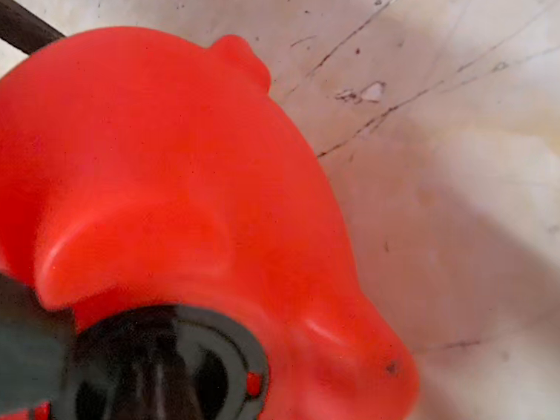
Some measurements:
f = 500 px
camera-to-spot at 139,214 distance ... 7 cm.
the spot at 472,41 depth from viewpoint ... 14 cm.
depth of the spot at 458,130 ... 14 cm.
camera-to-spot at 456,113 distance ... 14 cm.
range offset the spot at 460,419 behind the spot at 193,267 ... 5 cm.
